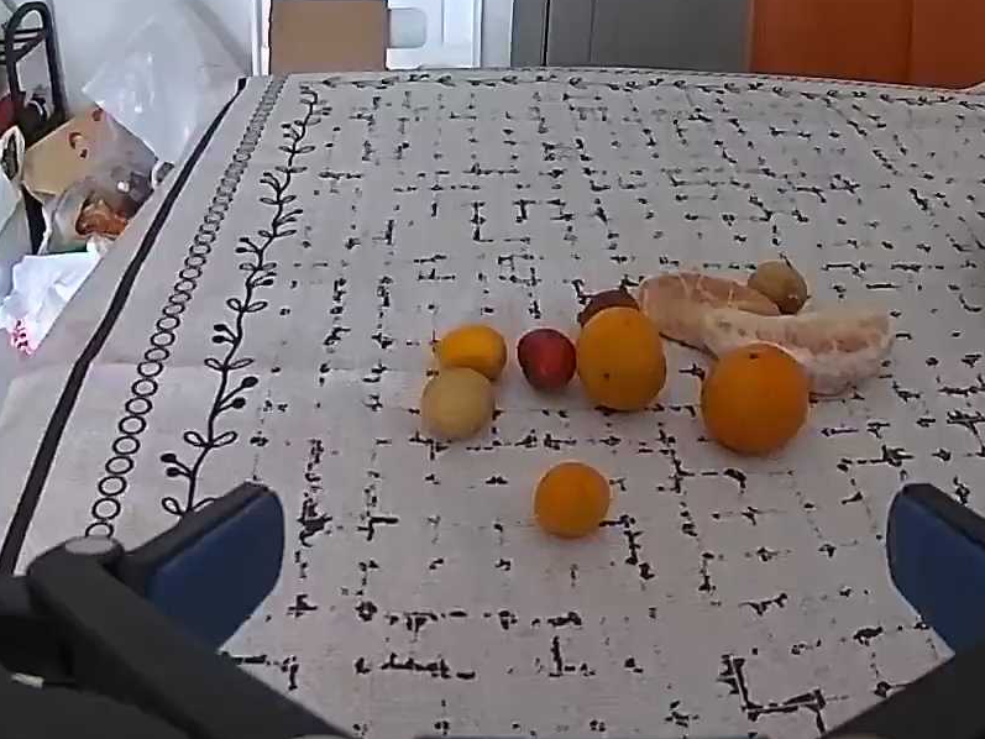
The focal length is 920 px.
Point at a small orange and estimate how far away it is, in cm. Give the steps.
Location: (754, 388)
Endpoints: (744, 452), (765, 345)
Size in pixels = sqrt((765 - 744)**2 + (452 - 345)**2) = 109 px
Actual size ~ 4.1 cm
Distance from the camera = focal length * actual size / size in pixels = 920 * 4.1 / 109 = 34.6 cm
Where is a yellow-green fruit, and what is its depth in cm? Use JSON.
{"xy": [459, 405], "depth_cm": 33.1}
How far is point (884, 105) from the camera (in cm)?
67.8
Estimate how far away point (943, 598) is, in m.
0.112
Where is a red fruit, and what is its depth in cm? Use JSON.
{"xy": [548, 355], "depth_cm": 35.6}
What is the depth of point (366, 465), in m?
0.317
